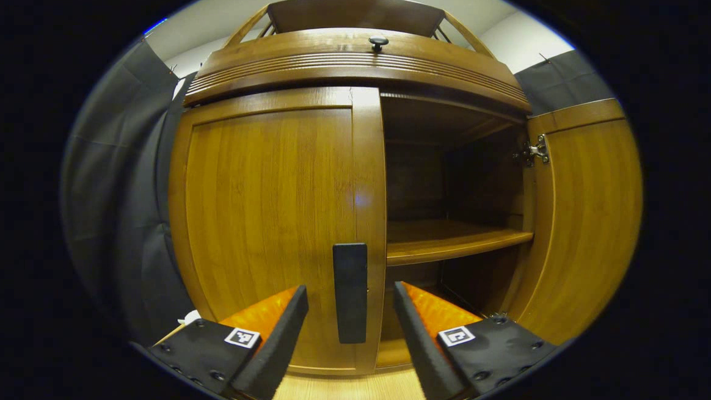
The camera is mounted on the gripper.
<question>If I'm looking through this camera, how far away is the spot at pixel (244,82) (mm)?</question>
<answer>The camera is 168 millimetres from the spot at pixel (244,82).</answer>
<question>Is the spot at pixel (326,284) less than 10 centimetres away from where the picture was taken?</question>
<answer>no</answer>
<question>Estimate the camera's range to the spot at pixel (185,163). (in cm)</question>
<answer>The depth is 17.4 centimetres.</answer>
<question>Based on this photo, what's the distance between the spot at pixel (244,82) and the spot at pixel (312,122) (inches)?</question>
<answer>Roughly 4.5 inches in a straight line.</answer>
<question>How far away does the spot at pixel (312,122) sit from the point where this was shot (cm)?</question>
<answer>About 18.7 centimetres from the camera.</answer>
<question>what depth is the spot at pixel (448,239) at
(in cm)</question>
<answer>About 27.7 centimetres from the camera.</answer>
